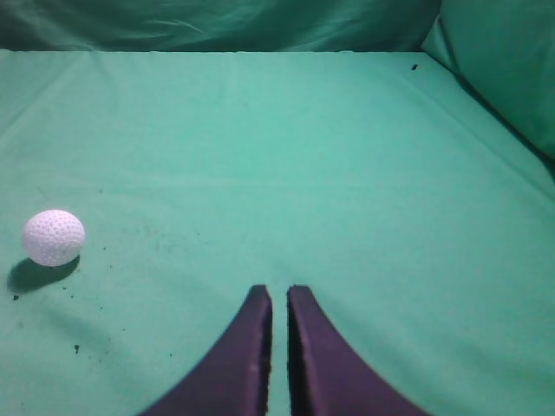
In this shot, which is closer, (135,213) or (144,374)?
(144,374)

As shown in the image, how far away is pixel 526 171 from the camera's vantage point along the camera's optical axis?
0.413 m

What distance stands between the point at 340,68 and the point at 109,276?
0.445m

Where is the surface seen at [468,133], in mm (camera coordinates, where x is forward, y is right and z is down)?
(470, 207, -64)

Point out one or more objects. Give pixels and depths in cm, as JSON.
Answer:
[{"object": "ball", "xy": [53, 237], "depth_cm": 28.9}]

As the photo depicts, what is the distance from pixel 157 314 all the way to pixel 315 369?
22.4 cm

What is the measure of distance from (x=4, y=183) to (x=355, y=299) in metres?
0.328

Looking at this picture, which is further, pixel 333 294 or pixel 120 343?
pixel 333 294

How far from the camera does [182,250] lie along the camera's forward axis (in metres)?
0.322

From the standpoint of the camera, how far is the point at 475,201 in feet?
1.229

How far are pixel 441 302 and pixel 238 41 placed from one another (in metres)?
0.529

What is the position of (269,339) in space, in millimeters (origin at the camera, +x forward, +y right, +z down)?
(99, -2, 34)

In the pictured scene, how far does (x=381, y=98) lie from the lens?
539 millimetres

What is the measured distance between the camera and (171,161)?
0.421m

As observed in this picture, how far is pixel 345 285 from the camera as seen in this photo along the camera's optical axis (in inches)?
11.70

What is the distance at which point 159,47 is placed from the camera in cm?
68.2

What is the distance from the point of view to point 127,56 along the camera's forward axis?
651 millimetres

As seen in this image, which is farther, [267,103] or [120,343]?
[267,103]
